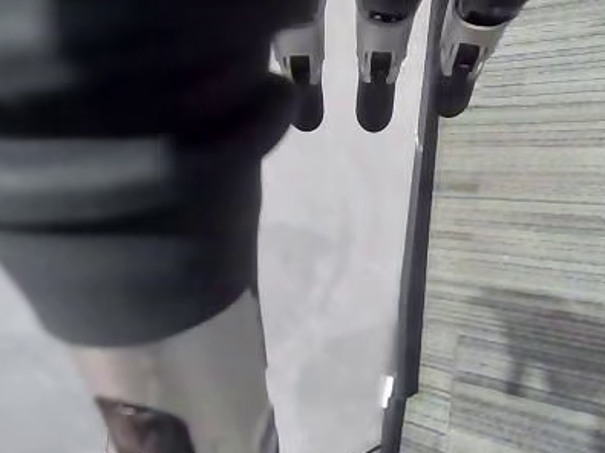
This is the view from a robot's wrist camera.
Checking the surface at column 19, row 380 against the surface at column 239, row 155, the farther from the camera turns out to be the surface at column 19, row 380.
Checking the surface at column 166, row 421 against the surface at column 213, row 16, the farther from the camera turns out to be the surface at column 166, row 421.
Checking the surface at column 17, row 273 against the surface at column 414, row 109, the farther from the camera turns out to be the surface at column 414, row 109.
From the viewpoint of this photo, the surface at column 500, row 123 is 686 mm away.
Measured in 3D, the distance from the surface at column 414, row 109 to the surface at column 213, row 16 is 694 mm.
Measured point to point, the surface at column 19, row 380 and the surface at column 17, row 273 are 266 mm apart.
